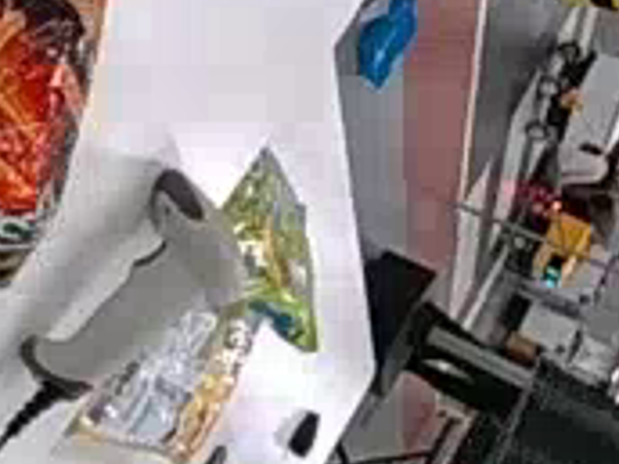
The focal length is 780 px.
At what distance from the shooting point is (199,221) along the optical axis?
0.54 metres

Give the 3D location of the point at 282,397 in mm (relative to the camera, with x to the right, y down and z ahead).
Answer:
(-44, 248, 1187)

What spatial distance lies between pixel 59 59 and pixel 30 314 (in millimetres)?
277

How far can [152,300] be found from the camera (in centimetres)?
53.3

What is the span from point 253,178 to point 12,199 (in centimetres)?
40.2

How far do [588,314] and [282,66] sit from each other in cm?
1034.9

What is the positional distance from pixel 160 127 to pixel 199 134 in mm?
59

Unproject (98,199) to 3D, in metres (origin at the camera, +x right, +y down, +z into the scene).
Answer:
(-0.147, -0.023, 0.531)

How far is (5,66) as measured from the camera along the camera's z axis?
0.29 m

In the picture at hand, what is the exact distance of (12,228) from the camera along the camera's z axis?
12.29 inches

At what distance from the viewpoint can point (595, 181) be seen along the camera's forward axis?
9.07 m

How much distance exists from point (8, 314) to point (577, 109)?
23.649 ft

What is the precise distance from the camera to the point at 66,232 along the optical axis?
51.9 centimetres

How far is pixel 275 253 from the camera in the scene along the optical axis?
720mm

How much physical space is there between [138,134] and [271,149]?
0.858ft

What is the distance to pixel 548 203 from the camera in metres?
9.01

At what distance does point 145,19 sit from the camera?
0.47 metres

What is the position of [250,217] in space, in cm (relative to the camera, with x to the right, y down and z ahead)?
(-5.4, -1.3, 68.6)
